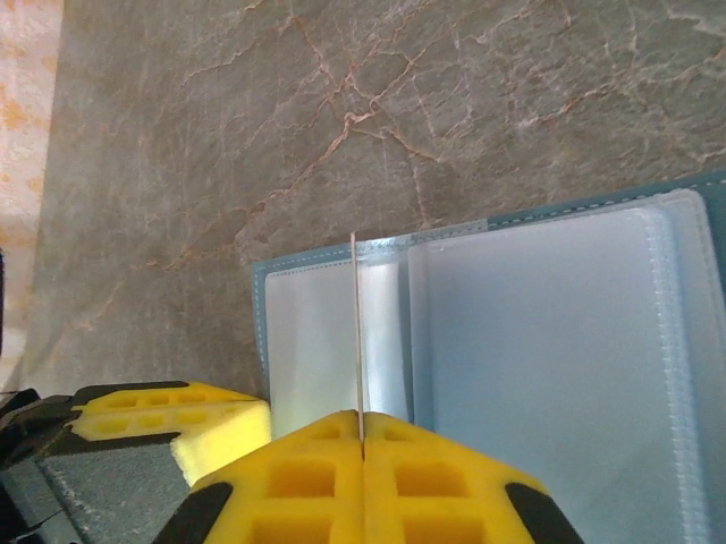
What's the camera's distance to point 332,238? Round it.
approximately 16 cm
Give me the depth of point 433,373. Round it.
approximately 12 cm
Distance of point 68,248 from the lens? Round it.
approximately 37 cm
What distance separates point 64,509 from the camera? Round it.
approximately 13 cm
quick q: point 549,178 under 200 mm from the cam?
yes
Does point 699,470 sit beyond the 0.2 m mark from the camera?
no
